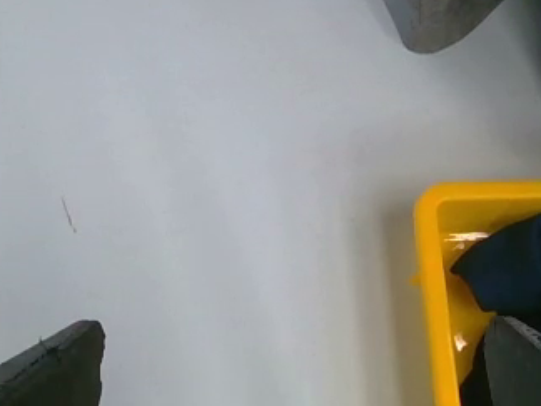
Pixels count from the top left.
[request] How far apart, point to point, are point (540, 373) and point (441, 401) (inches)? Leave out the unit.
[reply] 9.9
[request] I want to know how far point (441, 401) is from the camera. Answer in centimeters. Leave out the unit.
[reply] 34.4
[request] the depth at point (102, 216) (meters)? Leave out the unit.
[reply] 0.424
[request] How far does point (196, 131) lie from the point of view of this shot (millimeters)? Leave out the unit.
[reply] 447
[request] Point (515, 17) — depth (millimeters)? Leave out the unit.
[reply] 495
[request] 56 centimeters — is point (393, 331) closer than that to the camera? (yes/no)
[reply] Yes.
